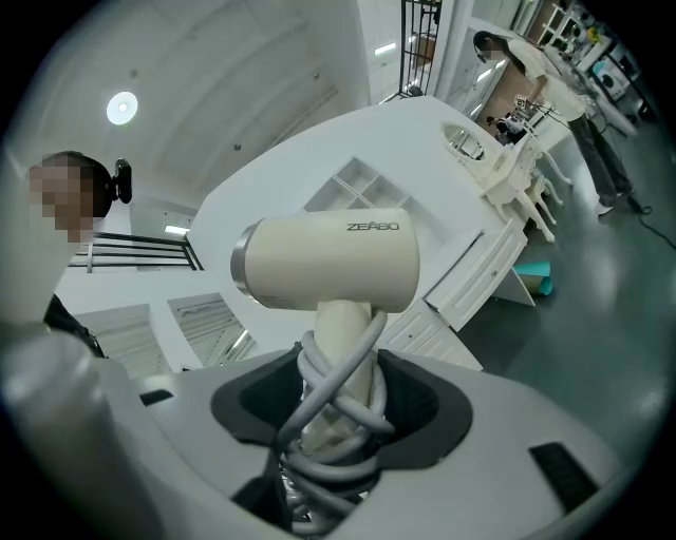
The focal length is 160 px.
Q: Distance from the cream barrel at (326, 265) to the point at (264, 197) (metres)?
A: approximately 1.616 m
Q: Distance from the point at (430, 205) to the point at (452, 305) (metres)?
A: approximately 0.924 m
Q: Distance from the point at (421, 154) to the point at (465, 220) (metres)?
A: approximately 0.691 m
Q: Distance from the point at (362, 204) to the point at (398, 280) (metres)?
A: approximately 1.163 m
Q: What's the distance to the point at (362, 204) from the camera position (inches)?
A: approximately 44.9 in
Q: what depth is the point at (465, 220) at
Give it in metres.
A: approximately 1.126 m
